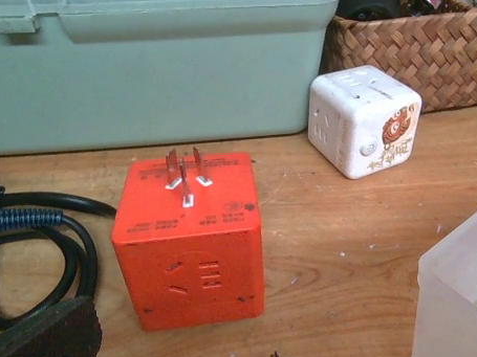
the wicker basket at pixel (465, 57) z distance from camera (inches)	12.8
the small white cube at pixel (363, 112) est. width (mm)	76
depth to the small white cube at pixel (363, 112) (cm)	25.4
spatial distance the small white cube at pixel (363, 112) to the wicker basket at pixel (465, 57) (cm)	13.2
